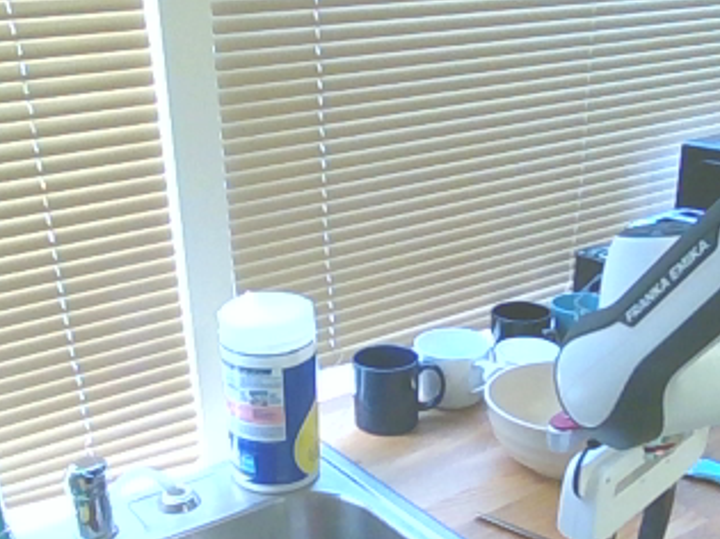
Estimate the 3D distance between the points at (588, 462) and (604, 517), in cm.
5.2
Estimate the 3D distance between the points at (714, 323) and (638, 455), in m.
0.254
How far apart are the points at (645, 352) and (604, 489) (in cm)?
19.1
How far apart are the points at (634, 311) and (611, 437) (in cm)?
9.4
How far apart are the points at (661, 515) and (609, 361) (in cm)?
31.0
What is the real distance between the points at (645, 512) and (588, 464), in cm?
16.8
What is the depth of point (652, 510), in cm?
85.1
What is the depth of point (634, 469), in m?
0.766
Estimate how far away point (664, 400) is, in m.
0.598
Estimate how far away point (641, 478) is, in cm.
77.5
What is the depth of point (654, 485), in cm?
79.7
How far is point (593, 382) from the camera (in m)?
0.616
